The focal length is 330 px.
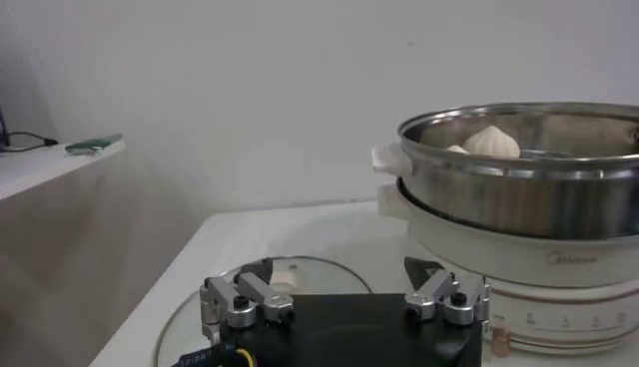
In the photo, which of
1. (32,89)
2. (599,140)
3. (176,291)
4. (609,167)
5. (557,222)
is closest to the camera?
(609,167)

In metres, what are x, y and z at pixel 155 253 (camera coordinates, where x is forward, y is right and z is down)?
(0.852, -0.428, 0.169)

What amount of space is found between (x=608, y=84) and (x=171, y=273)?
0.917 metres

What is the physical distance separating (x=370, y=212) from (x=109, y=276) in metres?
0.727

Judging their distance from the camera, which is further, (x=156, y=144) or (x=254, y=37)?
(x=156, y=144)

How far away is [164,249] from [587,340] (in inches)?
33.39

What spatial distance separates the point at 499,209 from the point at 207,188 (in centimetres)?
64.7

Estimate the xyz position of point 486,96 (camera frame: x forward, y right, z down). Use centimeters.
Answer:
(67.2, 34.3, -19.0)

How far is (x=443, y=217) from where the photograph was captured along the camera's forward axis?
33.9cm

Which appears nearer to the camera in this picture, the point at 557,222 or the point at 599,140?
the point at 557,222

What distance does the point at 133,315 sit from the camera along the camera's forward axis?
0.494 m

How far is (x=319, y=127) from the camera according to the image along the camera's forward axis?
71.5 centimetres

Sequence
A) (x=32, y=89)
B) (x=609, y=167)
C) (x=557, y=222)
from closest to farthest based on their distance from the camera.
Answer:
(x=609, y=167) < (x=557, y=222) < (x=32, y=89)

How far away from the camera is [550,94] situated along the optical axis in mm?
663

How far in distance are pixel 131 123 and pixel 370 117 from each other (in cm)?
53.1

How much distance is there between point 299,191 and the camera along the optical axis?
2.532 feet

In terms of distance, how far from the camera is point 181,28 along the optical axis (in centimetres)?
65.6

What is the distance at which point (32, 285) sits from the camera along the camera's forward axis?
2.960 ft

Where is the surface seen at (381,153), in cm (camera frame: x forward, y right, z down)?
(41.1, 7.8, -4.5)

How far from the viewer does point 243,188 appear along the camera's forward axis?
777mm

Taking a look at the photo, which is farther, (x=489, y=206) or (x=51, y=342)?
(x=51, y=342)

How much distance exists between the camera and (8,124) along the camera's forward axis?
29.16 inches

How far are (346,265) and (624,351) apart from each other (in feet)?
1.120
